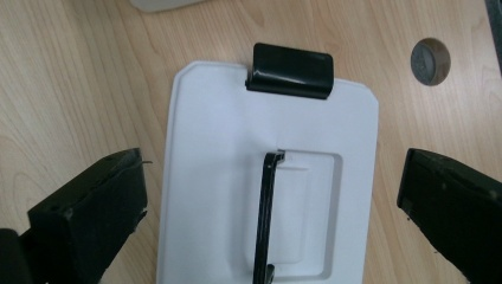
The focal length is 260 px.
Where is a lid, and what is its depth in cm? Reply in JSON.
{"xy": [218, 178], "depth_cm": 19.9}
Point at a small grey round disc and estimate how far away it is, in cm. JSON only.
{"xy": [430, 62], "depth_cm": 26.6}
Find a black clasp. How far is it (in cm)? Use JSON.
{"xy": [293, 71], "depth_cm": 19.5}
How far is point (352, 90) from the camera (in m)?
0.220
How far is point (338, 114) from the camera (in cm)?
21.7
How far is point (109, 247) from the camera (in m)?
0.069
